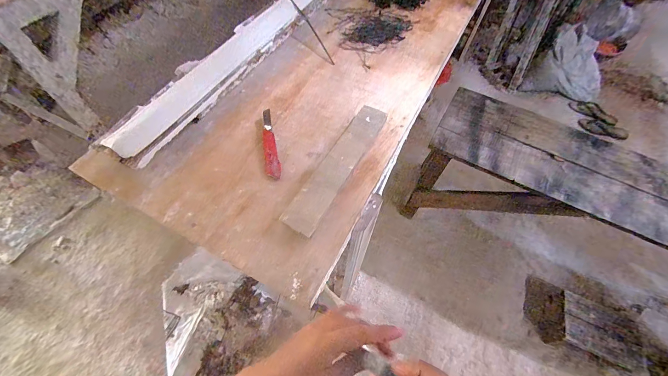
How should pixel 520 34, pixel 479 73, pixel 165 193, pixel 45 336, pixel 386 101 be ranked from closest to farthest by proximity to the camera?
pixel 165 193 → pixel 386 101 → pixel 45 336 → pixel 520 34 → pixel 479 73

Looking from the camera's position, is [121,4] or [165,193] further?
[121,4]

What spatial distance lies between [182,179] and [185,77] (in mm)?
272

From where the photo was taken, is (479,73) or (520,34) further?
(479,73)

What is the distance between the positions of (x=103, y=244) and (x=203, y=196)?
1.10 meters

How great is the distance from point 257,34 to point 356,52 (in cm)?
29.2

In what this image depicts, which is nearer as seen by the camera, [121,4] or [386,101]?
[386,101]

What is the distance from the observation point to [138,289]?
4.232 feet

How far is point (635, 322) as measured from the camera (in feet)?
3.76

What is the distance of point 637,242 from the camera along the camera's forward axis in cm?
160.4

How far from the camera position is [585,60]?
190.5 centimetres

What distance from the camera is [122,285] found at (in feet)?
4.25

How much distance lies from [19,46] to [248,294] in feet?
3.94

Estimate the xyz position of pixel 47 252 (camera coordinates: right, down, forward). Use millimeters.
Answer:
(-1290, 290, 1381)

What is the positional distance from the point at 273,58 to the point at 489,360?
53.44 inches

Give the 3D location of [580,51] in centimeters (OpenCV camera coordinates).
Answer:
(151.7, -83.7, 188.6)

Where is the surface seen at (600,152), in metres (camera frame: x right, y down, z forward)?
(0.971, -0.128, 1.120)

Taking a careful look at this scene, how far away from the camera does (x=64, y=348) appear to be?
1.19m

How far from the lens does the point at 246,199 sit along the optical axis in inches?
25.52

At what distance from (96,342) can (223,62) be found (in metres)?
1.18

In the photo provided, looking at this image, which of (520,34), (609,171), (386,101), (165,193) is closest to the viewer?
(165,193)

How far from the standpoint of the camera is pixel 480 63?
2.12m

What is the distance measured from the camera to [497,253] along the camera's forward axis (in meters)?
1.43
